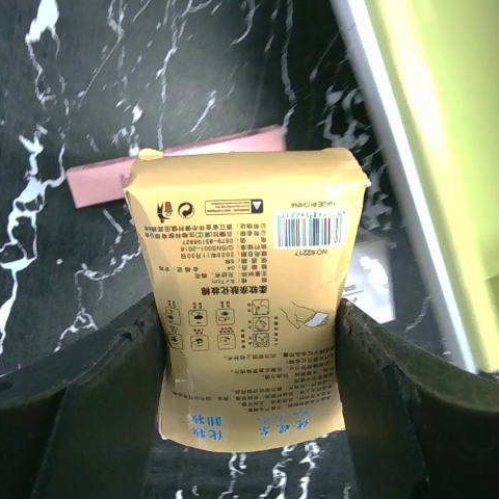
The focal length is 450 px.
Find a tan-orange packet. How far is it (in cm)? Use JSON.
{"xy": [244, 239], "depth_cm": 11.5}
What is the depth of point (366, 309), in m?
0.278
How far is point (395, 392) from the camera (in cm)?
8.0
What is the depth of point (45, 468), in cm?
6.2
